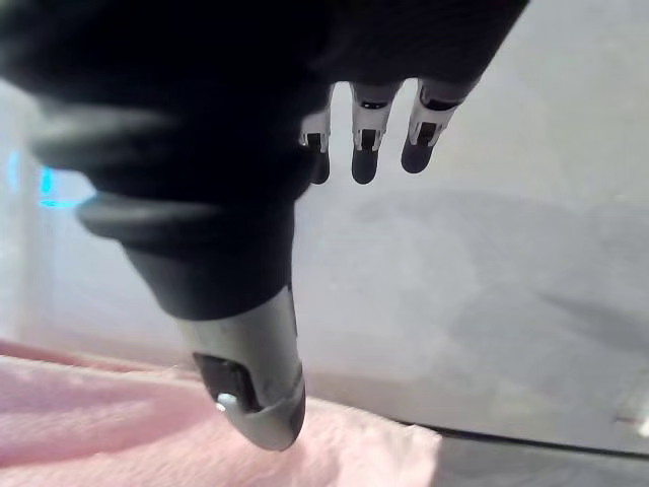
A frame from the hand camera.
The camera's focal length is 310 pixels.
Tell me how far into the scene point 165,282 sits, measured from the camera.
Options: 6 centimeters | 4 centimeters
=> 6 centimeters
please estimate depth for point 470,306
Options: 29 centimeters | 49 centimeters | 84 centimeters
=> 29 centimeters
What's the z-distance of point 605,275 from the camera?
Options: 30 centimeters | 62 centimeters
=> 30 centimeters
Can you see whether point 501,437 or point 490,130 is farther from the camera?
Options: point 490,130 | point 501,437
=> point 501,437
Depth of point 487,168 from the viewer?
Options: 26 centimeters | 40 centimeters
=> 26 centimeters
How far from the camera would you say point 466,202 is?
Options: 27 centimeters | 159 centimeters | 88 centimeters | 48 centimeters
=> 27 centimeters
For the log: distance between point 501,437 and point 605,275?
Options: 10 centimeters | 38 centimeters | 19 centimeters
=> 19 centimeters
